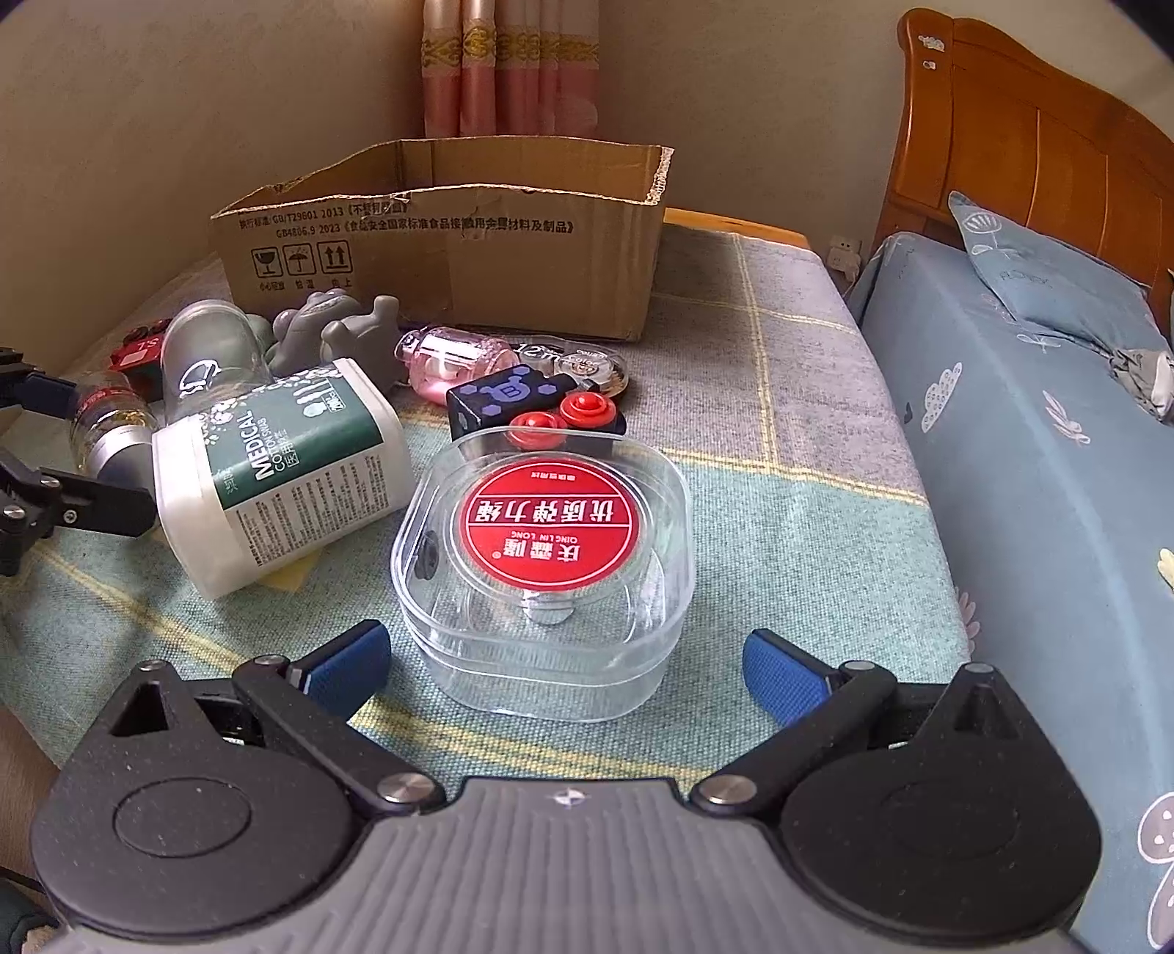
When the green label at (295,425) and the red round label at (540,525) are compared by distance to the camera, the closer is the red round label.
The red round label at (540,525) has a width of 4.4 cm.
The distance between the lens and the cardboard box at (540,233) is 23.1 cm.
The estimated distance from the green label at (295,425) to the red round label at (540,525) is 8.8 cm.
